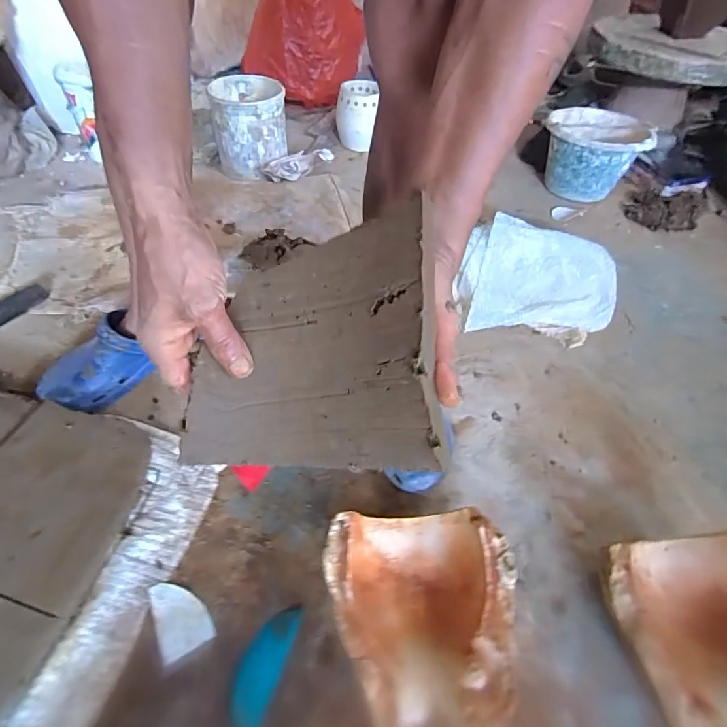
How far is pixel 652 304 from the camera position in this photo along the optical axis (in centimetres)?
88.7

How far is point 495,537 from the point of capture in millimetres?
471

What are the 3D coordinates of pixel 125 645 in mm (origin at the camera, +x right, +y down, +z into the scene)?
(-256, 303, 460)

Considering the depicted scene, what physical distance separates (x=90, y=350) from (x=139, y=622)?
38.7 centimetres

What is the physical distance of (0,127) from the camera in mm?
1012

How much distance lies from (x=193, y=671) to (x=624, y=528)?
0.546 m

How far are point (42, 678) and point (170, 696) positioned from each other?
0.132 m

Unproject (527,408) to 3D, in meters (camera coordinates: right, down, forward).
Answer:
(0.261, 0.073, 0.694)

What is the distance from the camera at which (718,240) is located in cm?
102.7

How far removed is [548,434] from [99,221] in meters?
0.977

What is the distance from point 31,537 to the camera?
1.513 feet

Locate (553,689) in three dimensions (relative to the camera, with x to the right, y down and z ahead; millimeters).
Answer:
(203, 349, 467)

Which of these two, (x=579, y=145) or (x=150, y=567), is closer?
(x=150, y=567)

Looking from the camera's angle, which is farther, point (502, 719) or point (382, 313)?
point (502, 719)

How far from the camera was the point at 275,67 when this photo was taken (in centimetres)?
120.2

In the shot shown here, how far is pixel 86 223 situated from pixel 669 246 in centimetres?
131.7

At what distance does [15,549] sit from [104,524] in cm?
8.6

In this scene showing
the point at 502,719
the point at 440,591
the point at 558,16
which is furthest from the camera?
the point at 440,591

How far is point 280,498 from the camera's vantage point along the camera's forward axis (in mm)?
574

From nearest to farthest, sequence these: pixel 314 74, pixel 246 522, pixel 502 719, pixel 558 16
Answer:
1. pixel 558 16
2. pixel 502 719
3. pixel 246 522
4. pixel 314 74

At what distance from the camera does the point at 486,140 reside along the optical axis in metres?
0.294

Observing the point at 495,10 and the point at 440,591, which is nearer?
the point at 495,10

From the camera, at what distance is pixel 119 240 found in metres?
0.879
